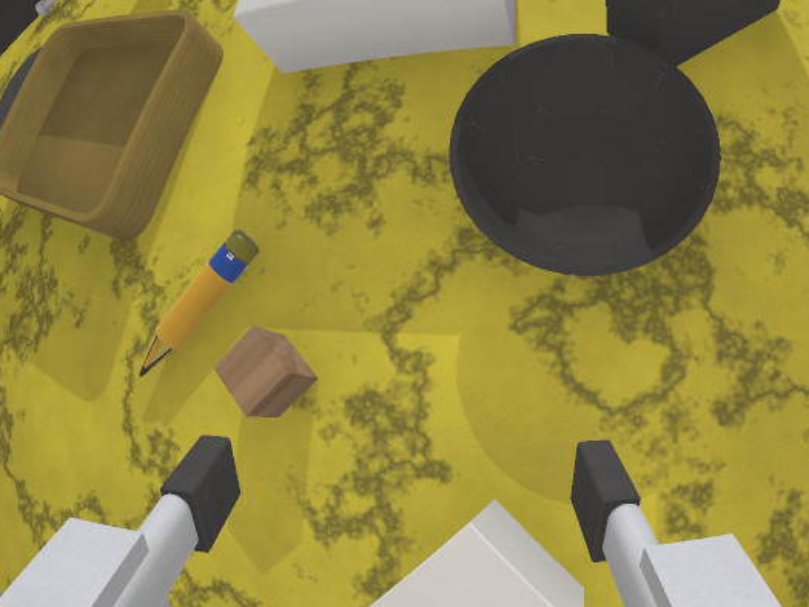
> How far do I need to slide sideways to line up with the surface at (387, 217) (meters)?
left by 0.013
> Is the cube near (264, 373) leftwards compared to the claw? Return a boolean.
true
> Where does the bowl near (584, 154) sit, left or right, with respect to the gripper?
right
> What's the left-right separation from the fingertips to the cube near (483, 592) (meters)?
right by 0.021
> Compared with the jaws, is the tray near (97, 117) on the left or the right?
left
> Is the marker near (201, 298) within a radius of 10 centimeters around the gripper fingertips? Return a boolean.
false
